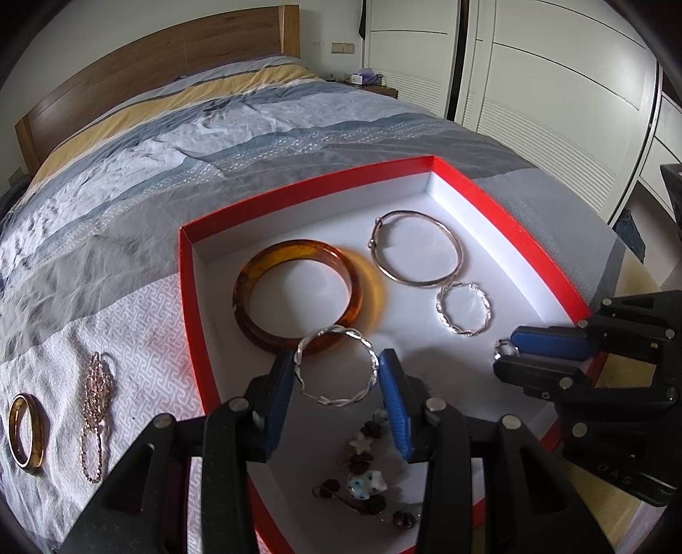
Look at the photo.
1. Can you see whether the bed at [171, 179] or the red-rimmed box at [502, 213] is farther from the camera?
bed
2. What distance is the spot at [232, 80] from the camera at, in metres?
0.799
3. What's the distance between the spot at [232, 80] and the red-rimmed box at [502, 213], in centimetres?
120.5
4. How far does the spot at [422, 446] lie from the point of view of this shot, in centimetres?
6.5
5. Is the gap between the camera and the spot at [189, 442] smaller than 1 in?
No
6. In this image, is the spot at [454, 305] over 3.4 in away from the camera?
Yes
